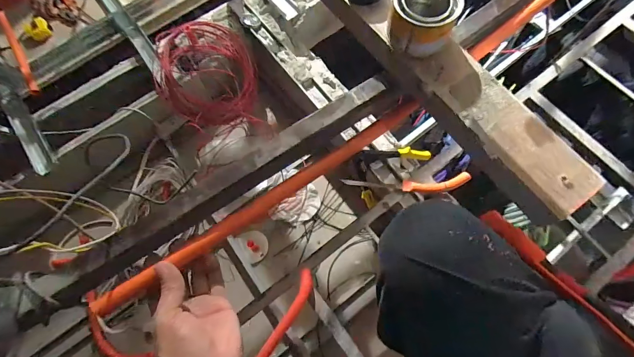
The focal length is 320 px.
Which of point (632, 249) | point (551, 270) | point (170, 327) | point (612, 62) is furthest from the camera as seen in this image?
point (612, 62)

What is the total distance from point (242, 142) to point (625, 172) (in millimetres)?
1041

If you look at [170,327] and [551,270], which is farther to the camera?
[551,270]

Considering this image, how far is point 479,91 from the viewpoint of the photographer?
33.7 centimetres

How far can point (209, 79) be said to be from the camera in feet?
3.371

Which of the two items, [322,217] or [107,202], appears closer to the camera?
[107,202]

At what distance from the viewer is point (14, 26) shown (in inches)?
39.53

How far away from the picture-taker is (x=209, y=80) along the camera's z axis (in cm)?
102.6

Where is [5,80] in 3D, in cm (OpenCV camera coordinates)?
(-85.6, -26.8, 86.9)

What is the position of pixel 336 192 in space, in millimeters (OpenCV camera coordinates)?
(64, 46, 1018)

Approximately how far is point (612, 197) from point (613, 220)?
0.222 ft

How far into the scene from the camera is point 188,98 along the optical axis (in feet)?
3.297

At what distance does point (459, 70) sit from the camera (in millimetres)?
345

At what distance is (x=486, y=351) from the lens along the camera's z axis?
0.964 feet

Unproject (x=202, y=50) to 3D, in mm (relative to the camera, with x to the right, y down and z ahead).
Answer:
(-367, -408, 1011)

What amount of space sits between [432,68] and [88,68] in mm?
1116

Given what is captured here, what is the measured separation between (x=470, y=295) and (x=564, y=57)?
802 millimetres

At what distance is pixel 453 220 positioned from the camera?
13.18 inches

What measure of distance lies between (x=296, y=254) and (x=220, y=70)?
64.1cm

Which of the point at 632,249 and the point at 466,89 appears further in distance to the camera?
the point at 632,249

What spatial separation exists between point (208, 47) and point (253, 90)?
0.190 metres

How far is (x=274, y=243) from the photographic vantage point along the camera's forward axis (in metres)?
0.967

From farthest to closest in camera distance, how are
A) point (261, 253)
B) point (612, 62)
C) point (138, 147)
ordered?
point (612, 62) → point (138, 147) → point (261, 253)
